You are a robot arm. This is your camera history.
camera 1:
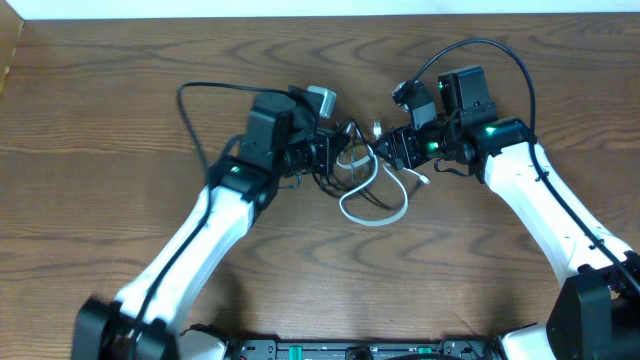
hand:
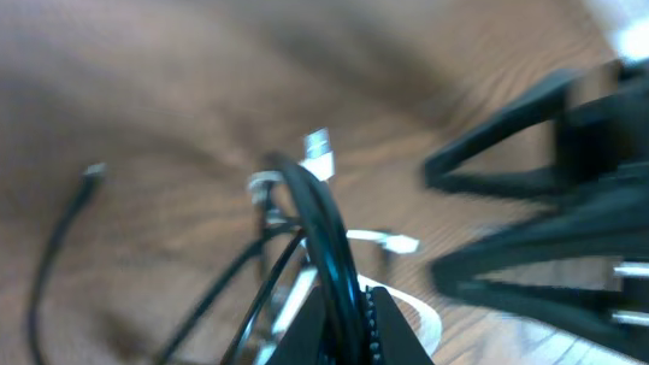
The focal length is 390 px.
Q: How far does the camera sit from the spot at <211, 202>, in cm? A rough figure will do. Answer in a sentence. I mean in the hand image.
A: It's 28 cm away.
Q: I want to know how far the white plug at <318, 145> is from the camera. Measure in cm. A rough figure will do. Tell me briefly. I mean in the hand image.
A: 34 cm.
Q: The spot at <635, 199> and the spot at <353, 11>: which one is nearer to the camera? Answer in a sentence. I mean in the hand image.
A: The spot at <635, 199> is closer.
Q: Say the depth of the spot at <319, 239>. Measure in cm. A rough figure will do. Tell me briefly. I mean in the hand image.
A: Looks like 9 cm.
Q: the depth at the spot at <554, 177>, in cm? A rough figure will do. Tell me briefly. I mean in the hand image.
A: 17 cm or so.
